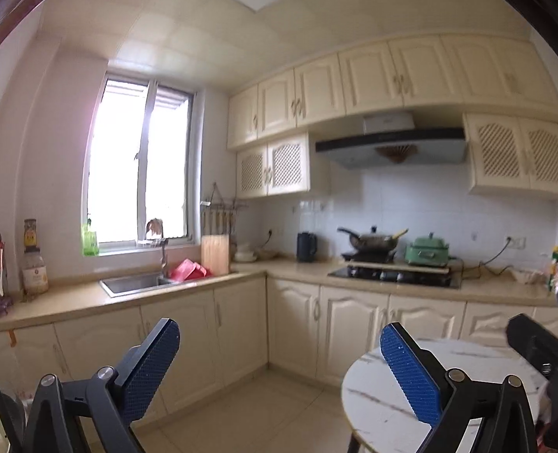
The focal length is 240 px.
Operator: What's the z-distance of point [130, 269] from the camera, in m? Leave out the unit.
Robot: 1.100
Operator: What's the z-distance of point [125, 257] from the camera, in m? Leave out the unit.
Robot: 1.086
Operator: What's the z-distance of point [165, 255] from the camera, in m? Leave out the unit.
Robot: 1.256
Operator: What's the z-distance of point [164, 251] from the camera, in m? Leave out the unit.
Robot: 1.249
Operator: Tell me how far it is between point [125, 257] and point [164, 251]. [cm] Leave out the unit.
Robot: 23.5
